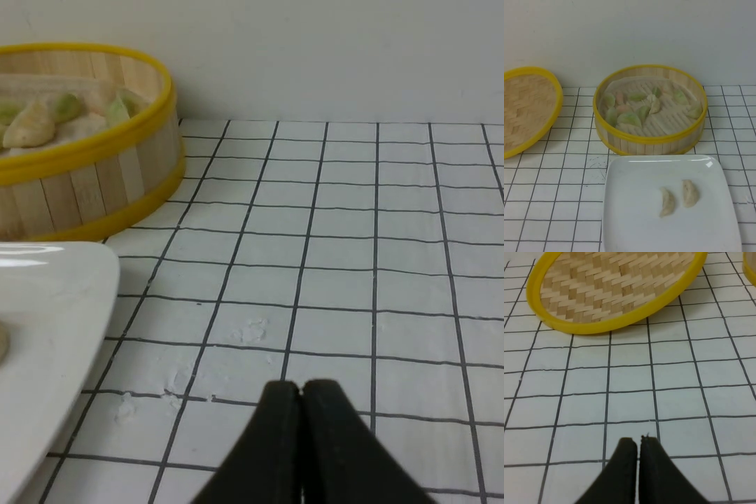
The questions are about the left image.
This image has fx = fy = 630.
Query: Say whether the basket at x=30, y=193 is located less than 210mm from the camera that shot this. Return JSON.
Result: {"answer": false}
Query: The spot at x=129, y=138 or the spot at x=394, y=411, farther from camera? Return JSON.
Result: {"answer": "spot at x=129, y=138"}
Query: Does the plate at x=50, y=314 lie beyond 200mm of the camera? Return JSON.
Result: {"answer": true}
